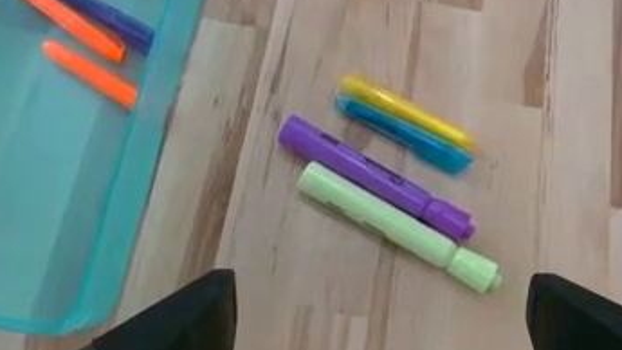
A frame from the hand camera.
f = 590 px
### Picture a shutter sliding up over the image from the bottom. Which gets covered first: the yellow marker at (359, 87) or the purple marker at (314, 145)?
the purple marker

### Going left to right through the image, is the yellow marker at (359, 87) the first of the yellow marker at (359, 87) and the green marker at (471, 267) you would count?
yes

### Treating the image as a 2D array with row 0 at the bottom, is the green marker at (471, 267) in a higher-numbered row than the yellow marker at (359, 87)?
no

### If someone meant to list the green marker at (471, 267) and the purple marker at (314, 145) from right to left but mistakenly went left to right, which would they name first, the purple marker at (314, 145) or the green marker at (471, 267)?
the purple marker

